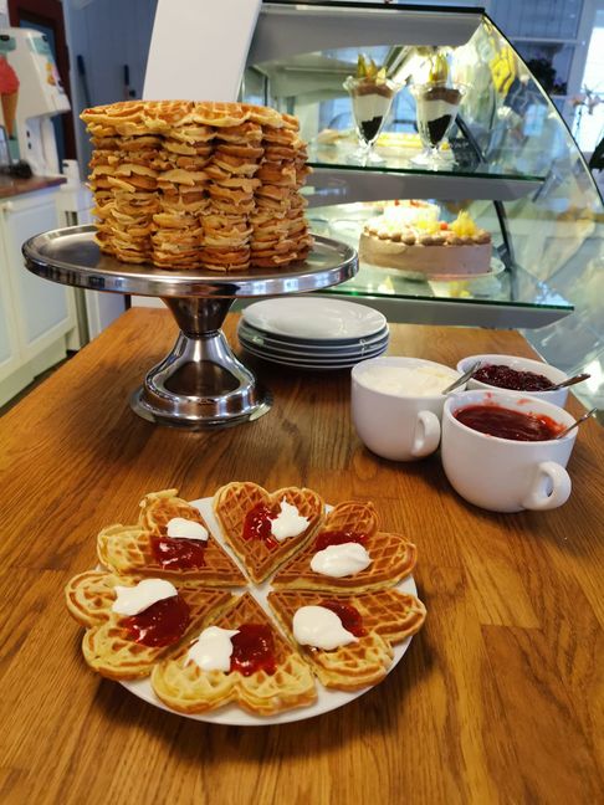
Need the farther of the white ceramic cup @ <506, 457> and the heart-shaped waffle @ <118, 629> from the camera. the white ceramic cup
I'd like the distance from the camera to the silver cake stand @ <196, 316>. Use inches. about 37.2 inches
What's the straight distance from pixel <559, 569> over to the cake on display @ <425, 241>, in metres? about 0.718 metres
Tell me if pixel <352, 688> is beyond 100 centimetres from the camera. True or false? false
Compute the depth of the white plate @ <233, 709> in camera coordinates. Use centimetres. about 57.4 centimetres
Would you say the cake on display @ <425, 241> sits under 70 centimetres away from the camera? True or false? false
